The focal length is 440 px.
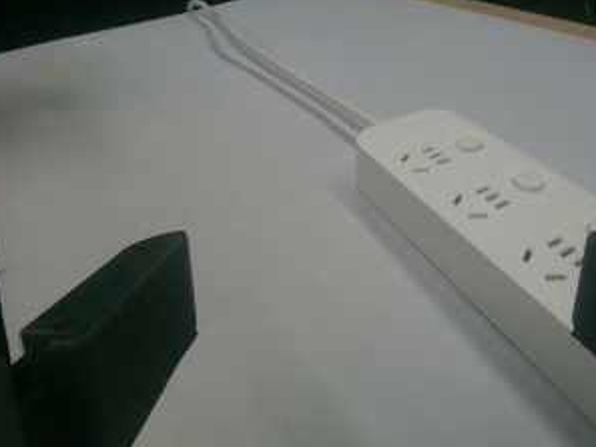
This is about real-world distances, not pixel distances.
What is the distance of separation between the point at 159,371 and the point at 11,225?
23.7 centimetres

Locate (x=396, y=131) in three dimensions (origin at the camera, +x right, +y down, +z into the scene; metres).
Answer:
(0.056, -0.052, 0.244)

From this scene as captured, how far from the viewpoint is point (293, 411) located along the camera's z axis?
0.16 metres

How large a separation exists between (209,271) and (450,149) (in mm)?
139

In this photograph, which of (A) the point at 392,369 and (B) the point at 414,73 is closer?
(A) the point at 392,369

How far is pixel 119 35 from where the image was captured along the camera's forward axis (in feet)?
1.75

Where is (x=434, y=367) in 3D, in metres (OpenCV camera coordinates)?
(0.053, 0.056, 0.166)

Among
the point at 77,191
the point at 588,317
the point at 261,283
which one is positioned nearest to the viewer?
the point at 588,317

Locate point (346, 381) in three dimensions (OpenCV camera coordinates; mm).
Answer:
(19, 61, 167)

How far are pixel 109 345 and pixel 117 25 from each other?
0.65 meters

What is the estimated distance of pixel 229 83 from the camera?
39.5cm

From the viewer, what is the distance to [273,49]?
45.4 centimetres

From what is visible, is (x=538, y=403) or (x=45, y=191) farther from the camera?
(x=45, y=191)

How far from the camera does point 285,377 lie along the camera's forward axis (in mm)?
171

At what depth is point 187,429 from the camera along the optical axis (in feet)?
0.53

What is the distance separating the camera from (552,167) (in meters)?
0.26

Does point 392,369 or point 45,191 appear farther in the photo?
point 45,191

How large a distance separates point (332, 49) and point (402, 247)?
29.4 centimetres

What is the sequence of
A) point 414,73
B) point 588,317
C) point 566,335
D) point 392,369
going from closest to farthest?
point 588,317, point 566,335, point 392,369, point 414,73

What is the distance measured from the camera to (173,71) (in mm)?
429

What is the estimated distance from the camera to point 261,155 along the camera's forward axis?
0.30m

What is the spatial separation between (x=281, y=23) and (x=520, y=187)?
414 millimetres

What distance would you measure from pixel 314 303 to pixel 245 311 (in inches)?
1.21
